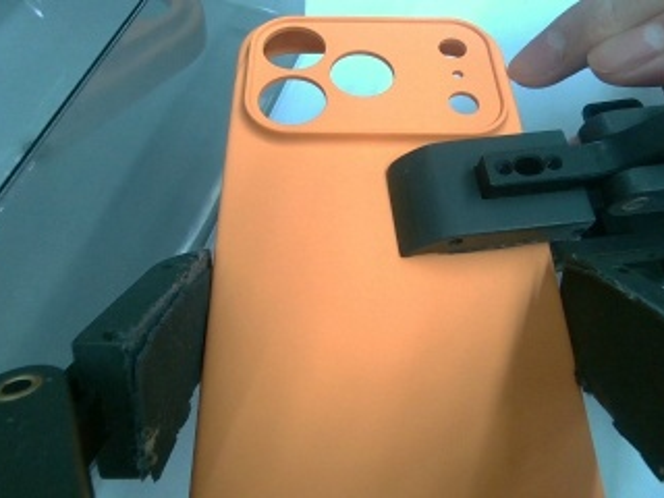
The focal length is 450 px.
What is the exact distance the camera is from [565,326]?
3.30 inches

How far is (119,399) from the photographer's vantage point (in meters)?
0.063

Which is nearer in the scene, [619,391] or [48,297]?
[619,391]

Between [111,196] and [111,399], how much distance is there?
0.141 m

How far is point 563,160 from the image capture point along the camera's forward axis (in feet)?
0.257

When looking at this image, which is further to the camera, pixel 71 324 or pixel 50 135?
pixel 50 135

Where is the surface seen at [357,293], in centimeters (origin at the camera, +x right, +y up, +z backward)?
(0.5, -0.9, -8.7)

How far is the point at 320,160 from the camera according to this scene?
0.095 meters

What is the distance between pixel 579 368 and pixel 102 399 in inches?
3.12

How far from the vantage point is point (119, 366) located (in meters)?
0.061

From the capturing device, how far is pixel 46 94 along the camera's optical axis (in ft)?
0.662

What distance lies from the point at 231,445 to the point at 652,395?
68 millimetres

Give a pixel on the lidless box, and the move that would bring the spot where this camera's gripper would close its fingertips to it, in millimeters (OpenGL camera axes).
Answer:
(32, 156), offset (-137, 46, -76)

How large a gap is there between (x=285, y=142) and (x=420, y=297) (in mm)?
43

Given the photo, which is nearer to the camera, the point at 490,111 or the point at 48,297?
the point at 490,111

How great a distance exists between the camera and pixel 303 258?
8.9cm

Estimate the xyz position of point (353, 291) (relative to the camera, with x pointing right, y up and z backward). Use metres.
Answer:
(0.004, -0.008, -0.088)

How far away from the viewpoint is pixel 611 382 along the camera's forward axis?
0.073m
